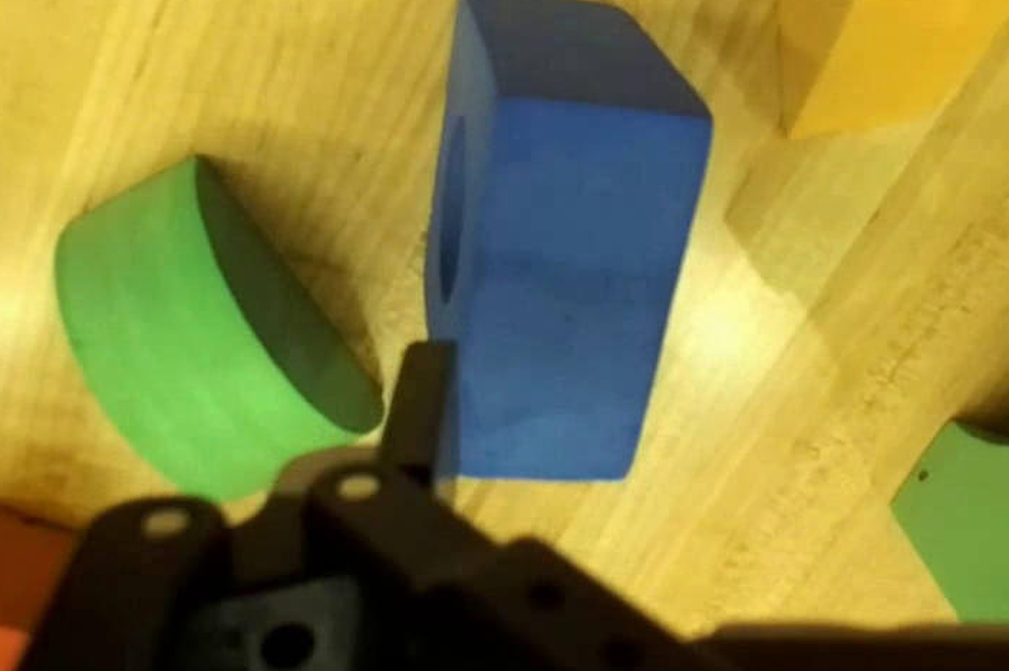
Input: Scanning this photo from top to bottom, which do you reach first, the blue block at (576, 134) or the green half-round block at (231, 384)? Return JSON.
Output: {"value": "the blue block"}
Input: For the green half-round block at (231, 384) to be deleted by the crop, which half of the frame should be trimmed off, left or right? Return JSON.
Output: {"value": "left"}
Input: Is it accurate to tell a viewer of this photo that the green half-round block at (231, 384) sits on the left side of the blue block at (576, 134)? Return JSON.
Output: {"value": "yes"}
